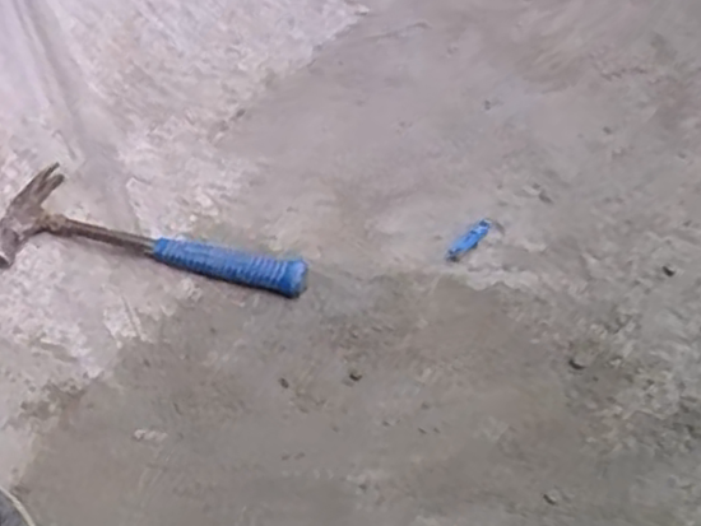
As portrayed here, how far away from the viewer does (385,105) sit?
859mm

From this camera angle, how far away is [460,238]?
2.504 feet

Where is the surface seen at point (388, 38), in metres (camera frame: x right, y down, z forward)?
(0.037, -0.228, 0.941)

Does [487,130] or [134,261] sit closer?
[134,261]

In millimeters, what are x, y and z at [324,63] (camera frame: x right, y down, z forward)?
(-28, -198, 910)

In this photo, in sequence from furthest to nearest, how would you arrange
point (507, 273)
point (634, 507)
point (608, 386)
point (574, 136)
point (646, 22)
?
point (646, 22) > point (574, 136) > point (507, 273) > point (608, 386) > point (634, 507)

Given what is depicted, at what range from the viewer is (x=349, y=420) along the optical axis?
651 mm

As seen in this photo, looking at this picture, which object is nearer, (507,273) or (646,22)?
(507,273)

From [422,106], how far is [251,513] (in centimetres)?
43.3

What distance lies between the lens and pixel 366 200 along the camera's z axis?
2.598 feet

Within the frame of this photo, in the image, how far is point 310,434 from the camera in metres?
0.642

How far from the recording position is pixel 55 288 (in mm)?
717

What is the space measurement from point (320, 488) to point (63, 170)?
392 millimetres

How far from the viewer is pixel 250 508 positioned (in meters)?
0.606

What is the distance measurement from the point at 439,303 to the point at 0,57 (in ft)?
1.741

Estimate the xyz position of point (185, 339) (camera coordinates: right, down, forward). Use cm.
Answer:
(-13.1, 6.1, 69.0)

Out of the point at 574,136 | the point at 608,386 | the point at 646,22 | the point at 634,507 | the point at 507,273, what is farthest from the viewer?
the point at 646,22

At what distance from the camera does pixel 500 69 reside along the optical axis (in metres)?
0.903

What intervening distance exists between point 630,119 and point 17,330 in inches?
23.14

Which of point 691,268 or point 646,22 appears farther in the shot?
point 646,22

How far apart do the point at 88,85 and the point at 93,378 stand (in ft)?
1.167

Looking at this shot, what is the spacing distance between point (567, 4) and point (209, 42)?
37.2cm

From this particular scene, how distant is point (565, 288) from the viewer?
29.20 inches
